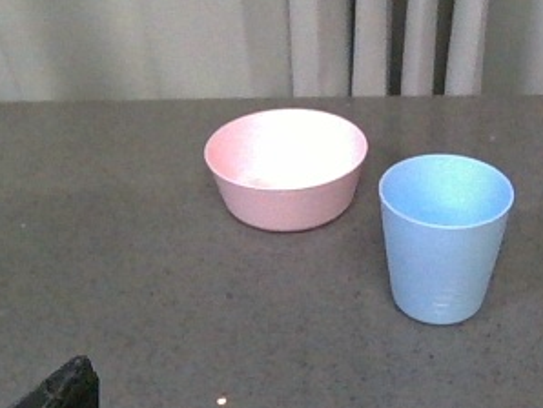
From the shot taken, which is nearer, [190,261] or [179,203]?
[190,261]

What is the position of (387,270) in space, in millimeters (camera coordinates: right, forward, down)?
(76, 474, 44)

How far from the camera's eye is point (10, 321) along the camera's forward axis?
0.460 meters

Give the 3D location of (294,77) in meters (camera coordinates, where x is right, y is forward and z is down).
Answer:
(0.023, 0.701, -0.122)

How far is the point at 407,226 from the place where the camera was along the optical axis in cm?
39.3

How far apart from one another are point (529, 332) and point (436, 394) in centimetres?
7.7

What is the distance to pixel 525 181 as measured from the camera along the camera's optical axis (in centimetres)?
55.9

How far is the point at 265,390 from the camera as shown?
0.395m

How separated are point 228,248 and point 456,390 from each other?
0.632 ft

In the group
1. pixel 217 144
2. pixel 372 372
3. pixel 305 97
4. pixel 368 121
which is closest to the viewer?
pixel 372 372

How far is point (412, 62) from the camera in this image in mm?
678

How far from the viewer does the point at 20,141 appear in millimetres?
665

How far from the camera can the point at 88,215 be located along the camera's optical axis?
0.555m

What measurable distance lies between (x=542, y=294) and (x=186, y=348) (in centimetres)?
22.1

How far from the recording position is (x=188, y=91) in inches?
28.51

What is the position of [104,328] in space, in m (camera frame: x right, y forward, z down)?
(-0.100, 0.446, 0.075)

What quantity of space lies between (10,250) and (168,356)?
0.556 ft

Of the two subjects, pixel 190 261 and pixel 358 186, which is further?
pixel 358 186

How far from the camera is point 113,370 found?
1.365 feet

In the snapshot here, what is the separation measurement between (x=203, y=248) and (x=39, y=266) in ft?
0.362

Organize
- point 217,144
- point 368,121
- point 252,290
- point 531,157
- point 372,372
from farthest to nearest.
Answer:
point 368,121 > point 531,157 > point 217,144 > point 252,290 > point 372,372

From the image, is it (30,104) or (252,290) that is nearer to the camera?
(252,290)

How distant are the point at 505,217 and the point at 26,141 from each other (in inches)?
17.54
